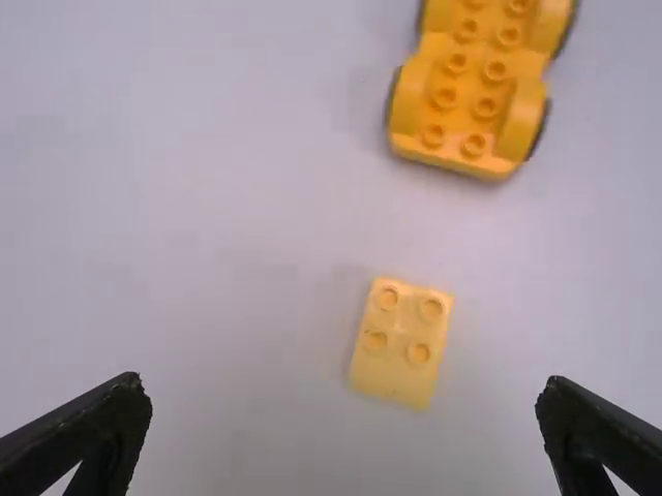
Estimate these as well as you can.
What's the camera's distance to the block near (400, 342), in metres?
0.150

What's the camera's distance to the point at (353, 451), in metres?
0.165

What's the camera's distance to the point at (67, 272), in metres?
0.197

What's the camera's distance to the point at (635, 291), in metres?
0.160

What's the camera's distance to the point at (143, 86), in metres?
0.209

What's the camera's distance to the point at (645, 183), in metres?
0.167

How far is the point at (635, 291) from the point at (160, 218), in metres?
0.211

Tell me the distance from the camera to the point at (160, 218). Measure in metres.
0.195

